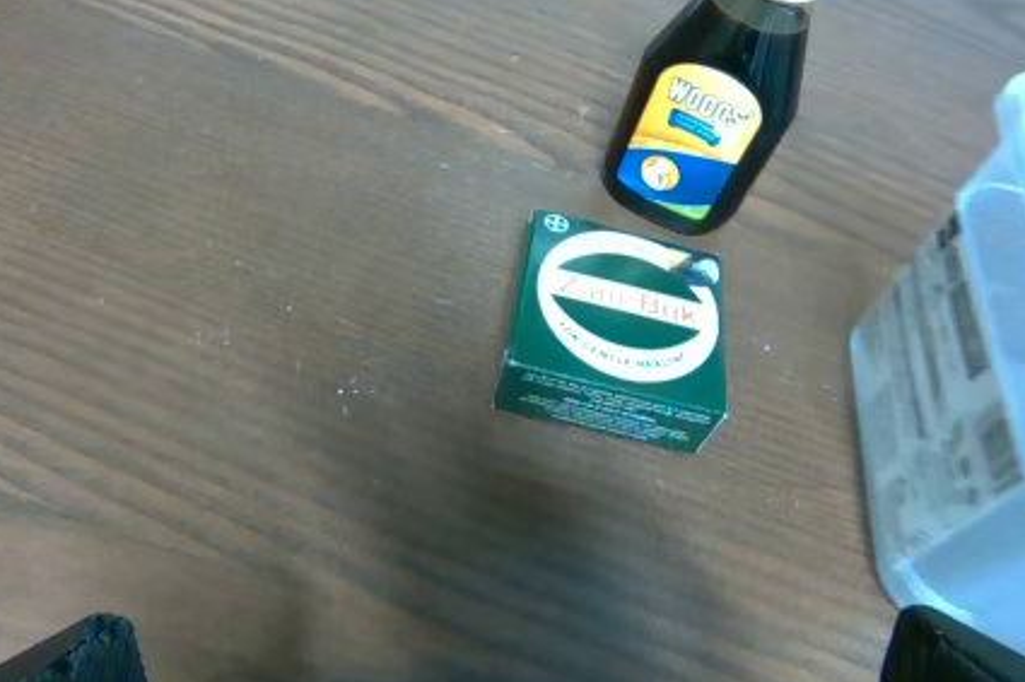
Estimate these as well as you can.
Prompt: With the gripper opened to 100 millimetres, will the dark green ointment box seen at <616, 348> fit between the fingers?
Response: yes

Prompt: How far does the dark green ointment box seen at <616, 348> lie from the point of view of this shot (millimeters)? No need to be exact. Write numbers in words.
Response: two hundred twenty-four millimetres

Prompt: The bottle seen at <707, 116> is how far from the camera (millimeters)? No need to be exact. Write numbers in words.
Response: two hundred fifty-three millimetres

